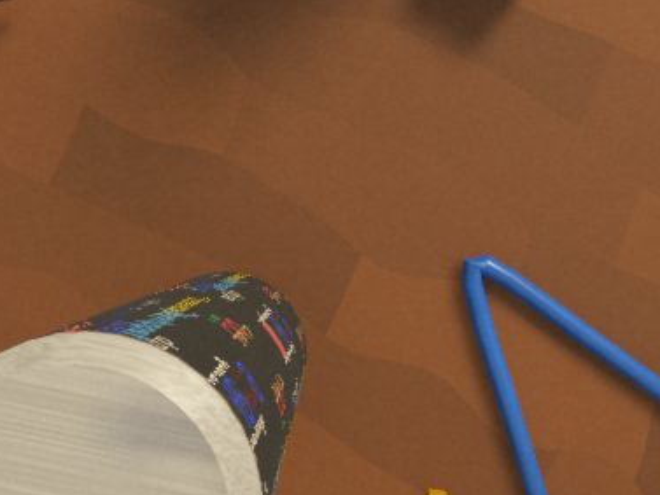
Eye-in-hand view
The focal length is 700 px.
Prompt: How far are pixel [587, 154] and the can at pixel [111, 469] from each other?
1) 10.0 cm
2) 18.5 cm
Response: 2

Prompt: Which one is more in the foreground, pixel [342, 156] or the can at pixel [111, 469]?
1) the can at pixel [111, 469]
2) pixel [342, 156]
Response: 1

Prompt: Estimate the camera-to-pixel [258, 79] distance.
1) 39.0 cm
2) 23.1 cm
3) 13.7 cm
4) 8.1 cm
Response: 2

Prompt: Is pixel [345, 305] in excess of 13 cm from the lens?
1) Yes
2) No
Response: 1

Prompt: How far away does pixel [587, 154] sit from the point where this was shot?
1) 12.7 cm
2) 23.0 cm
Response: 2

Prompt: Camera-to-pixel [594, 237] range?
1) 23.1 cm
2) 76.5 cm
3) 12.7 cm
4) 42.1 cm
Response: 1

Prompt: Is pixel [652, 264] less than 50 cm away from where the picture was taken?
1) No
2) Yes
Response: 2

